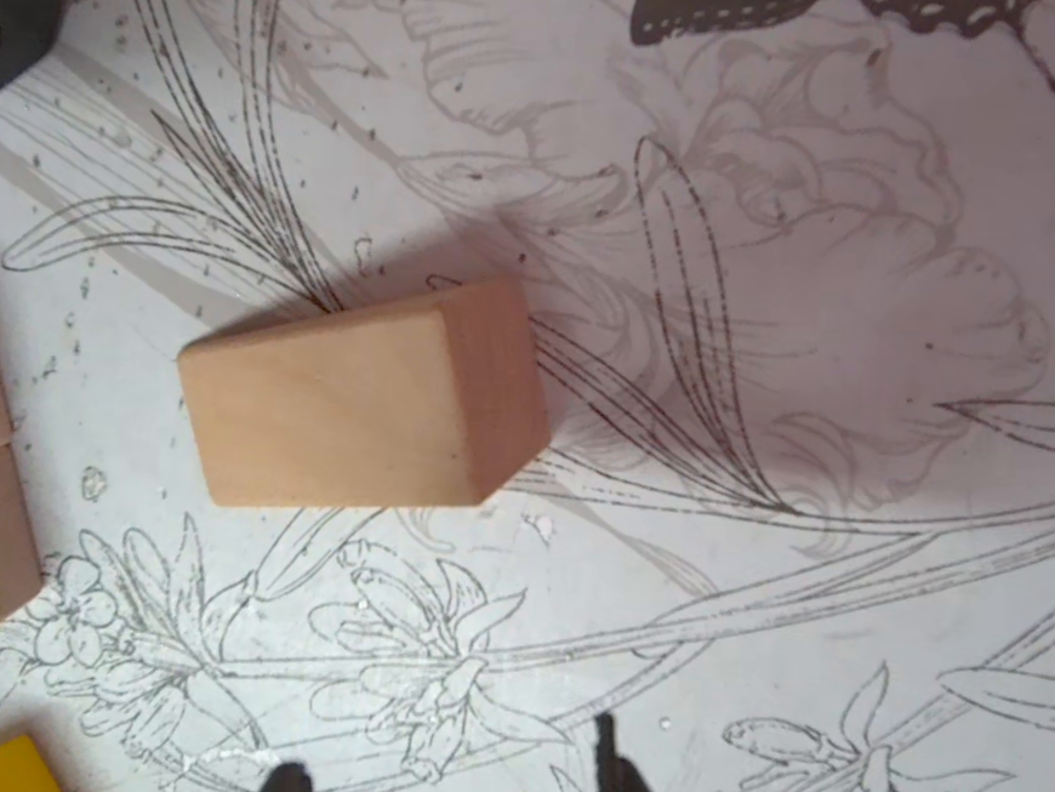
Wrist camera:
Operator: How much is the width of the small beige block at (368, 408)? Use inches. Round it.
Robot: 1 inch
